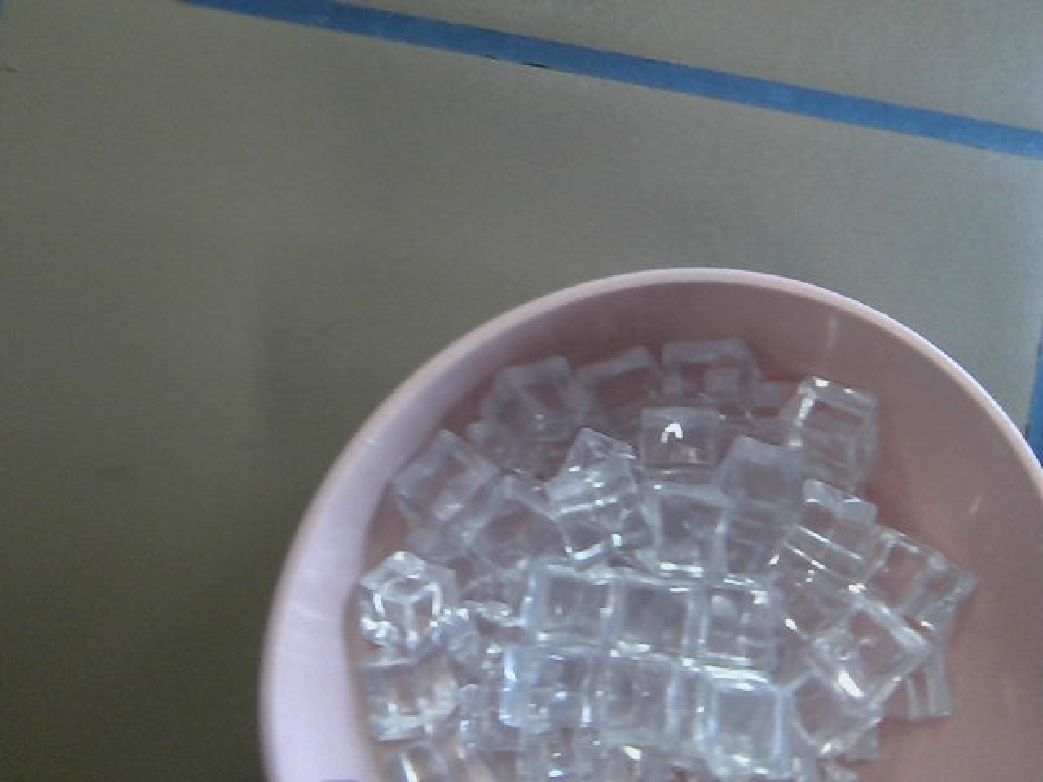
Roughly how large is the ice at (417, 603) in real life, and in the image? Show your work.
Physical size ≈ 2.9 cm
Edges: (357, 591), (452, 611)
Size in pixels = √((452 - 357)² + (611 - 591)²) = 97 px
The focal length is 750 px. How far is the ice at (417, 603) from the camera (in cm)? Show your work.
Depth = focal length × physical size / size in pixels = 750 × 2.9 / 97 = 22.4 cm
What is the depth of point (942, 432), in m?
0.202
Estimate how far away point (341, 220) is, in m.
0.269
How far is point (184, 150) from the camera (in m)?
0.265
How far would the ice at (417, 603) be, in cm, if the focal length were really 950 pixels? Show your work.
Depth = focal length × physical size / size in pixels = 950 × 2.9 / 97 = 28.4 cm
